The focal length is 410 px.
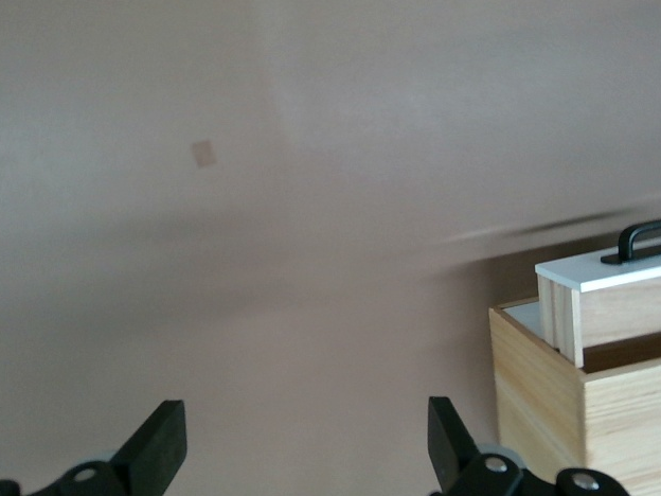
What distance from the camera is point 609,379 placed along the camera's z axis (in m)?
0.390

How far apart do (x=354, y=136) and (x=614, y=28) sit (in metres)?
0.357

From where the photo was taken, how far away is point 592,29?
0.510 metres

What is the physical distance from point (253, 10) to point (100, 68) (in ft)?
0.625

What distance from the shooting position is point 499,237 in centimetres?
56.4

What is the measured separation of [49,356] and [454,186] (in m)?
0.588

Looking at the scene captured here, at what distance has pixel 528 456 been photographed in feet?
1.765

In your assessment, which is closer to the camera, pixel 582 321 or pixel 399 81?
pixel 582 321

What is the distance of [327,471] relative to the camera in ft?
2.063

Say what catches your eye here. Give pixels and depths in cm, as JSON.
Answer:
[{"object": "protruding drawer", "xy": [607, 299], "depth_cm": 44.1}]

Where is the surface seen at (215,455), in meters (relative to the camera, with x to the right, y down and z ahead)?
(-0.171, 0.308, 0.606)

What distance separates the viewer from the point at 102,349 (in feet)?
1.815

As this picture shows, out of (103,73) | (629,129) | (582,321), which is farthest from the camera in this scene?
(629,129)

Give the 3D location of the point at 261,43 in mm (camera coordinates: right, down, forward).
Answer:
(-82, -241, 484)

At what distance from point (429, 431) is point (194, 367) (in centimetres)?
48.9

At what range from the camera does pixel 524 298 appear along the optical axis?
588 millimetres

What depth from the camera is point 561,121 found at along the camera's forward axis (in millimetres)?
534

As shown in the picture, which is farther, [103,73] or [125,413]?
[125,413]
